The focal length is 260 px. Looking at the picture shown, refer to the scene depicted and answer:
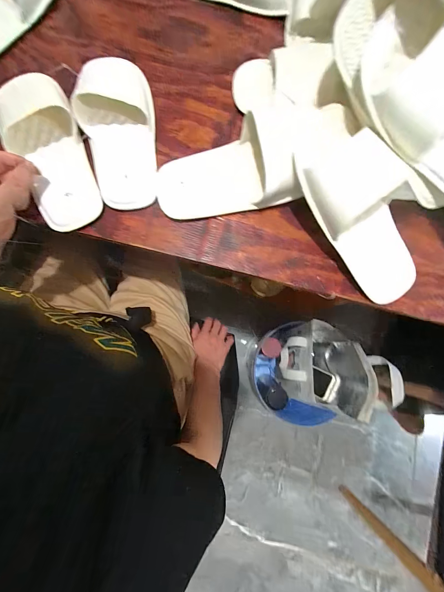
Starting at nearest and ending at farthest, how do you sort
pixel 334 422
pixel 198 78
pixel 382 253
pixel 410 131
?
pixel 410 131, pixel 382 253, pixel 198 78, pixel 334 422

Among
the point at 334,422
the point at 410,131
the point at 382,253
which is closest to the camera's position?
the point at 410,131

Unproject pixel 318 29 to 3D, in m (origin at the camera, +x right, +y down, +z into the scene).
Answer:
(0.137, -0.381, 0.375)

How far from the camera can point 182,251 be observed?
0.361 meters

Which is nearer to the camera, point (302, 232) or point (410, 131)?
point (410, 131)

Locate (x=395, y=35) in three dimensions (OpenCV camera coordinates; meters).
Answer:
(0.173, -0.259, 0.261)

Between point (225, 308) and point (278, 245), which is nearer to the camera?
point (278, 245)

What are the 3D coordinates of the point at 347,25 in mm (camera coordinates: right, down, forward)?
(136, -294, 284)

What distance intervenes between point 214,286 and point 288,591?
1058 millimetres

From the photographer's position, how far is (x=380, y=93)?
0.272 meters

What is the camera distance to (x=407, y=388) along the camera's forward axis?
28.65 inches

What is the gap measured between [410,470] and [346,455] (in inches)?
9.26

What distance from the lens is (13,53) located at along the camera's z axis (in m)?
0.413

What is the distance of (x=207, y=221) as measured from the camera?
0.366 m

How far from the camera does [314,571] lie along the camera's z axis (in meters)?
0.878

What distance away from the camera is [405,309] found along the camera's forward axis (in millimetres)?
355

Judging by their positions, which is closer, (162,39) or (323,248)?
(323,248)

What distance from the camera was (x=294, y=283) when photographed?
1.175 feet

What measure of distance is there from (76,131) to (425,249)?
0.517 metres

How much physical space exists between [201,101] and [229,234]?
219mm

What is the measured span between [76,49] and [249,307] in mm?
814

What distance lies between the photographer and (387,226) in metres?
0.346

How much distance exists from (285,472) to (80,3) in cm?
129.3
